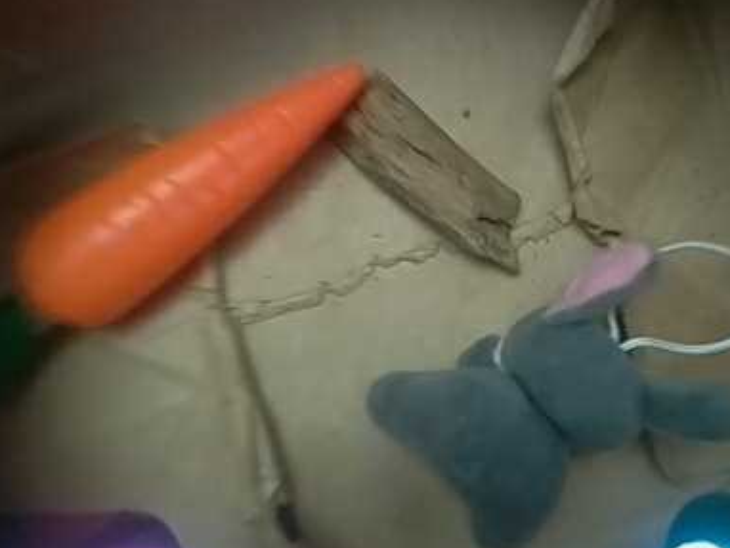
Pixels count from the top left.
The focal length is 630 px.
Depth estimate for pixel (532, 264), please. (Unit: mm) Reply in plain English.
The distance between the camera and pixel (532, 264) comes out to 187 millimeters.

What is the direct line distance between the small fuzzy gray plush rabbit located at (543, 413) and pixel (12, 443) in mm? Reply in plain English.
The distance of the small fuzzy gray plush rabbit located at (543, 413) from pixel (12, 443) is about 152 millimeters.

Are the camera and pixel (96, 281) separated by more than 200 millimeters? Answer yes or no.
No.

